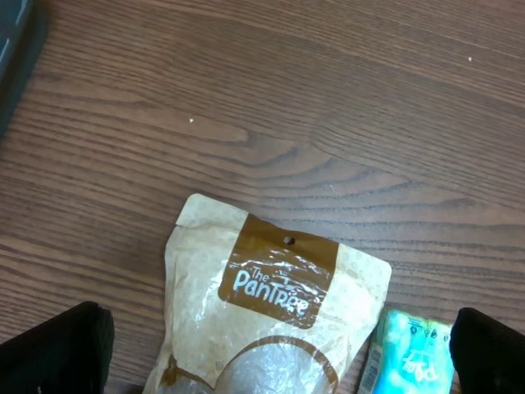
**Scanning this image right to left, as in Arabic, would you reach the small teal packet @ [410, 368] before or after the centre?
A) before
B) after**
A) before

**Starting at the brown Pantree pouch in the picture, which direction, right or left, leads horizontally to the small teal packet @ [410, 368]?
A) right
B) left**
A) right

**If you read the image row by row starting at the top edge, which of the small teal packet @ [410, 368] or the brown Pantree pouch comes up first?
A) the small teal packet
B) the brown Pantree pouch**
B) the brown Pantree pouch

